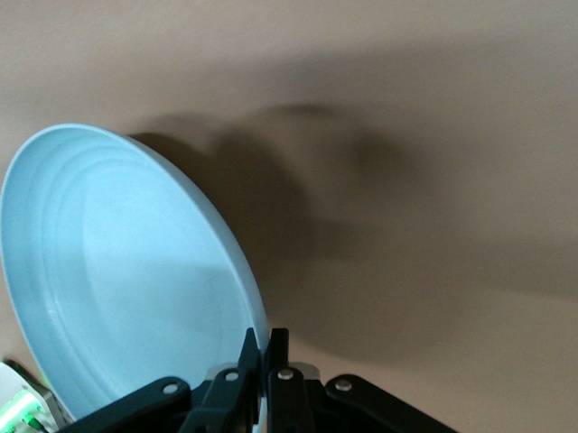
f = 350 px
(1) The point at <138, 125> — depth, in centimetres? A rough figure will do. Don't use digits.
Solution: Twenty-six centimetres
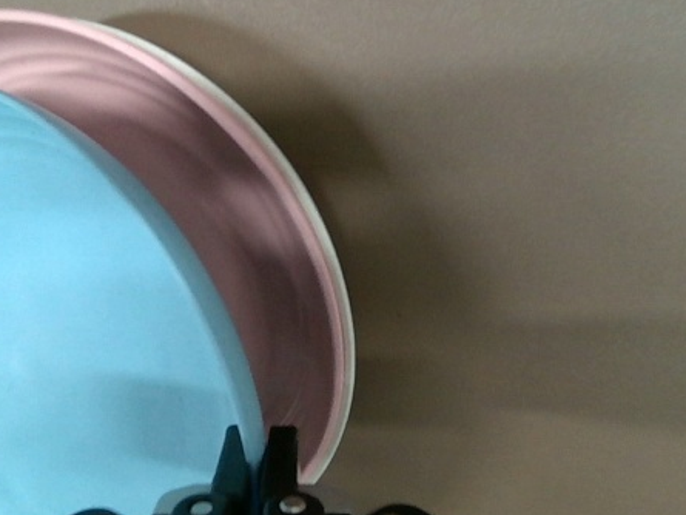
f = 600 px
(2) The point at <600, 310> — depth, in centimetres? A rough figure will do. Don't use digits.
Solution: Seventeen centimetres
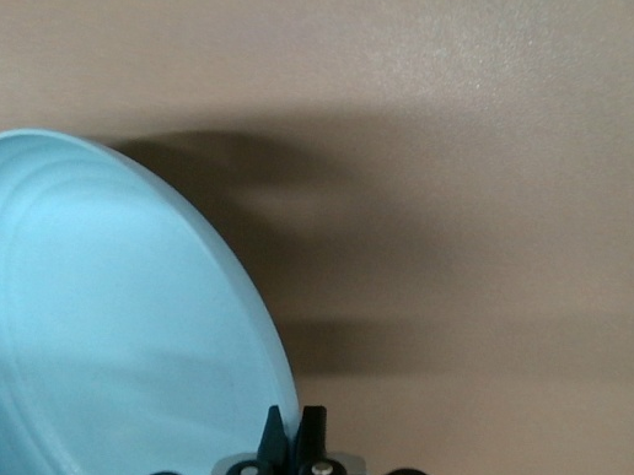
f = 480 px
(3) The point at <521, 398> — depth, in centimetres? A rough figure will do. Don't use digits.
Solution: Twenty-two centimetres
